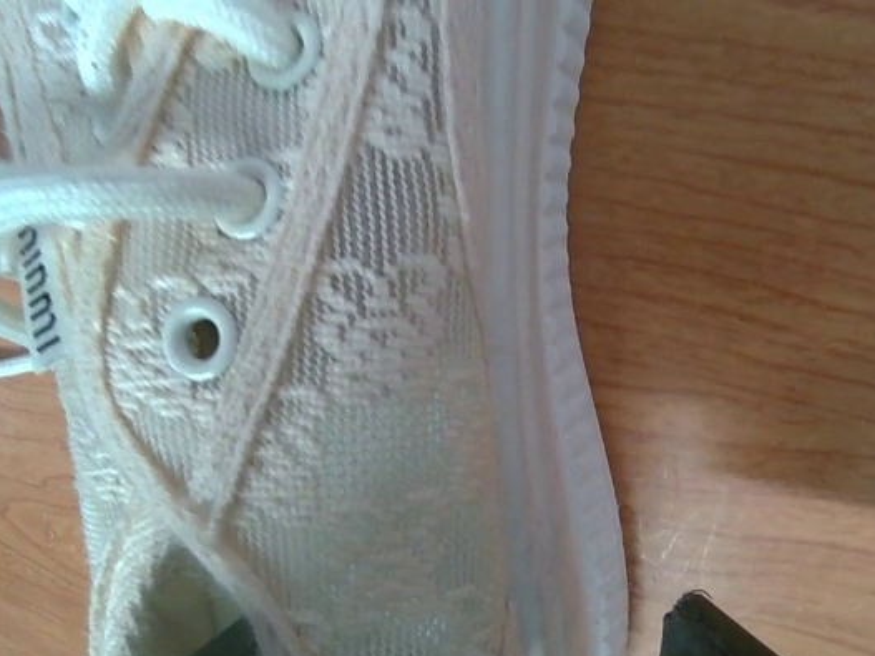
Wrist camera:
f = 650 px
In a 180-degree rotated copy of this photo, is the gripper to the left of the small printed tongue label at pixel <39, 274>?
A. yes B. no
A
If the image were flipped only top to bottom, which side of the small printed tongue label at pixel <39, 274> would the shoe at pixel <274, 216> be on, left or right?
A. left B. right
B
Would shoving the shoe at pixel <274, 216> leftward bring it closer to the middle of the picture?
A. yes B. no
B
